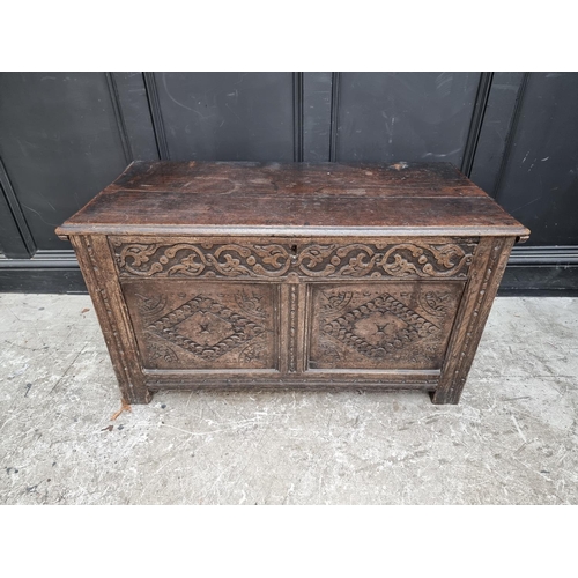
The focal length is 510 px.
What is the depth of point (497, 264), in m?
1.231
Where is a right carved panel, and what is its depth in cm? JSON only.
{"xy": [382, 325], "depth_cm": 134.7}
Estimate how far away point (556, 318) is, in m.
1.814
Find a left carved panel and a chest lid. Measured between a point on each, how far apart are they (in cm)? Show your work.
Left carved panel: pixel (204, 324), depth ≈ 135.0 cm
Chest lid: pixel (293, 202), depth ≈ 128.7 cm
Offset in the image plane ≈ 39.2 cm
Depth offset = 135.0 - 128.7 = 6.3 cm
Distance = √(offset in the image plane² + depth offset²) = √(39.2² + 6.3²) = 39.7 cm
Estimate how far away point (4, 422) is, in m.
1.423
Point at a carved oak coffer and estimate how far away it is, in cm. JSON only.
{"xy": [293, 276], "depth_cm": 125.6}
